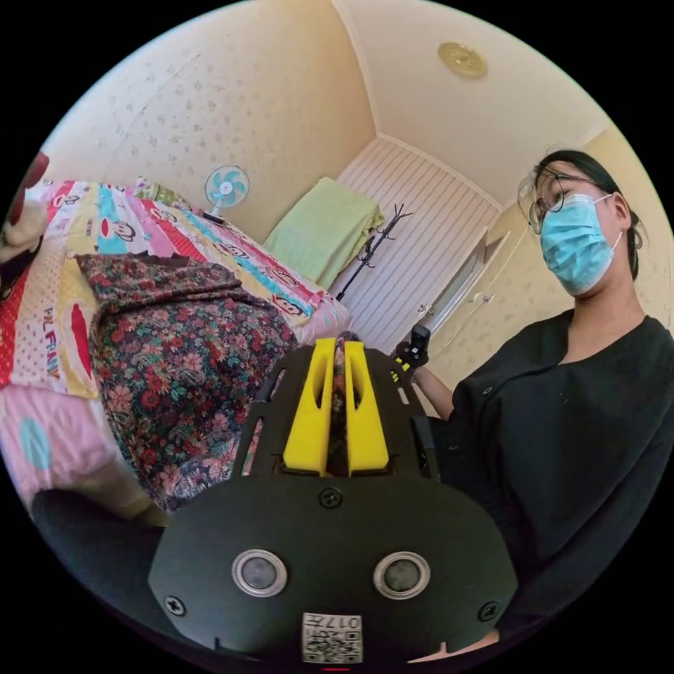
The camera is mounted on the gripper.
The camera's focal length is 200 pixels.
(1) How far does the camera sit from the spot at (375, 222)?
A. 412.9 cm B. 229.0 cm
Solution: B.
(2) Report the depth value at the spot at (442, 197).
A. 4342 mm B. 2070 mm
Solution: B.
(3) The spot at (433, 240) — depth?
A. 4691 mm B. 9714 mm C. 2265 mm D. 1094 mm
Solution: C.
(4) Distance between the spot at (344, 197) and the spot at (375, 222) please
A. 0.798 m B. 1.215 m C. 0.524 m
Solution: C.
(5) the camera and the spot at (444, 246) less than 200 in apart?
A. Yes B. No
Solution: A.
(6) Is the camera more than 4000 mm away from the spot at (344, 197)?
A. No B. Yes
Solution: A.
